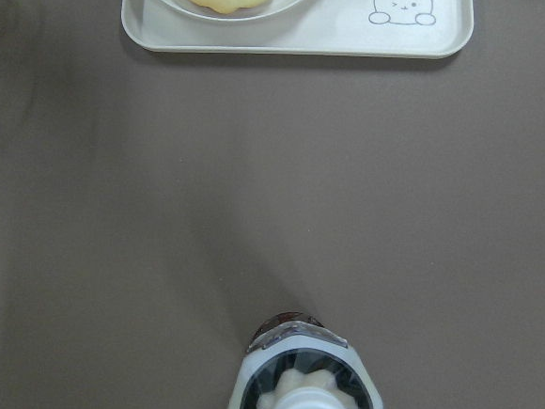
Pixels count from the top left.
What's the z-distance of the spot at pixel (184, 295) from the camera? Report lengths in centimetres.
35.4 centimetres.
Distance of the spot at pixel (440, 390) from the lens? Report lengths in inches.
13.3 inches.
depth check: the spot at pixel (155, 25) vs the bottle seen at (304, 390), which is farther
The spot at pixel (155, 25).
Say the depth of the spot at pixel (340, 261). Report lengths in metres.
0.357 metres.
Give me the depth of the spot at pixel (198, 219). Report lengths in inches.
14.3 inches.
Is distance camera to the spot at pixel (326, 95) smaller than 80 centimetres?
Yes.
